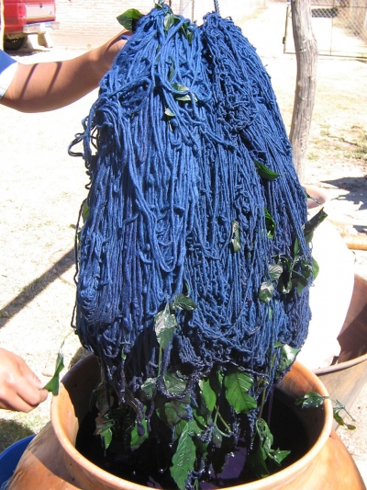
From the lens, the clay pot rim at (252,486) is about 1.2 m away.
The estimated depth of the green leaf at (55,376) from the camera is 1.3 m.
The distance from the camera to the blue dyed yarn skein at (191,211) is 1.2 m.
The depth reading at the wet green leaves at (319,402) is 1.4 m.
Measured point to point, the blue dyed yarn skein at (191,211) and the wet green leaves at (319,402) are 0.4 m apart.
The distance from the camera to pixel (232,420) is 1.4 m.
